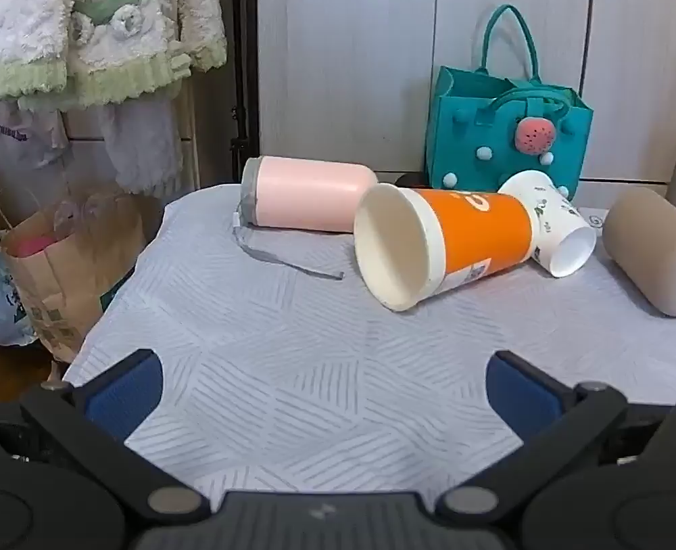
**So is the point at [180, 161] further from the camera than 0.5 meters, would you say?
[A] Yes [B] No**
A

**Estimate the distance from the camera to the point at [368, 136].
[A] 3.101 meters [B] 1.799 meters [C] 5.343 meters [D] 1.044 meters**
D

**Is it more than 1.8 meters from the camera to the point at [363, 66]?
[A] No [B] Yes**
A

